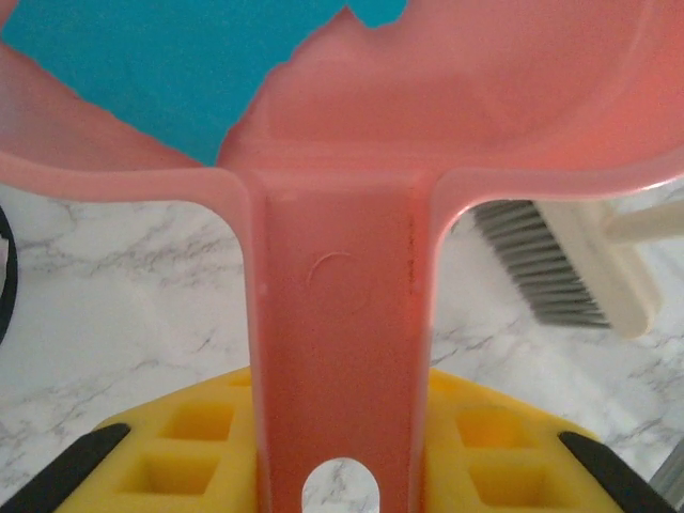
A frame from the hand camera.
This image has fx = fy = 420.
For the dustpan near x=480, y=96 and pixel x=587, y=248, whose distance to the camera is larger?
Pixel x=587, y=248

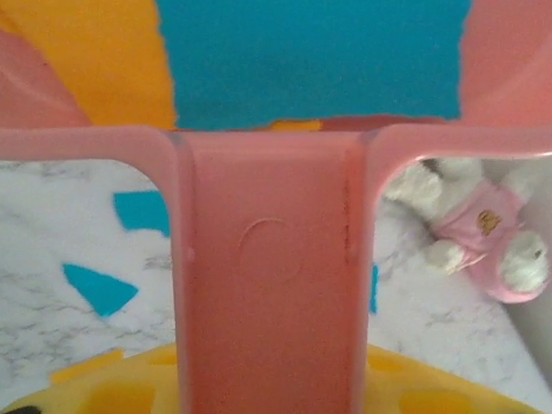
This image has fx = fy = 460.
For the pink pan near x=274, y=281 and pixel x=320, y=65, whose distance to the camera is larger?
Pixel x=320, y=65

